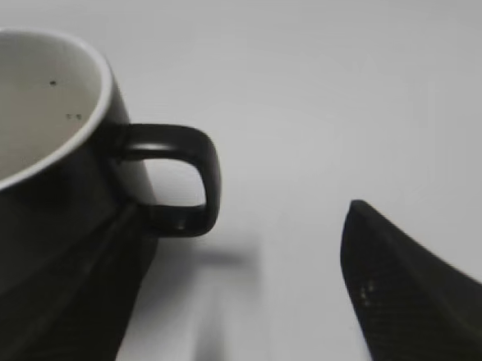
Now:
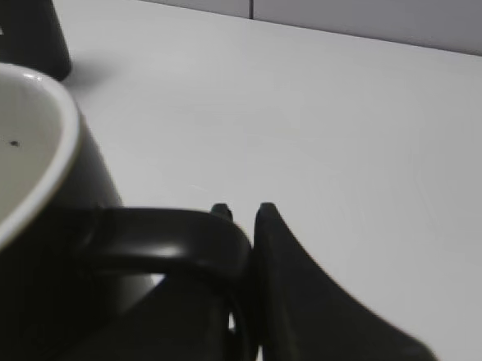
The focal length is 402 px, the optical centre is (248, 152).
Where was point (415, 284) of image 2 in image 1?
[276, 129]
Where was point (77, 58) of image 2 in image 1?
out of view
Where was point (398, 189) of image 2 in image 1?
[254, 66]
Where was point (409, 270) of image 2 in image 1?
[270, 120]
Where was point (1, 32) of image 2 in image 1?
out of view
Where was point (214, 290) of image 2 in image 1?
on the gripper
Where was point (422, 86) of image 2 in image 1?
out of view
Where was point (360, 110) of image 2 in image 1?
[212, 11]
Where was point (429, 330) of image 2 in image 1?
[290, 155]
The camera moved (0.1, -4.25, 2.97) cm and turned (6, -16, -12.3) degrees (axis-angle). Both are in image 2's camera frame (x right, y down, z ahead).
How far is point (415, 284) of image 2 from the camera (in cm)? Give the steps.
In image 1: (276, 129)
Lens distortion: small
Corrected for the turn = (276, 129) rotated by (-6, 16, 12.3) degrees = (393, 190)
Parallax in y = 190 − 284 = -94 px
Pixels from centre = 190 − 152 = 38 px
Depth = (focal length × move down − pixels from centre × move ahead) / parallax = (402 × (-4.25) − 38 × 2.97) / (-94) = (-1708.5 − 112.86) / (-94) = -1821.36 / (-94) = 19.4 cm
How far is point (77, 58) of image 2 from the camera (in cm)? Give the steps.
In image 1: out of view, so can't triangulate
Depth ≈ 35.1 cm
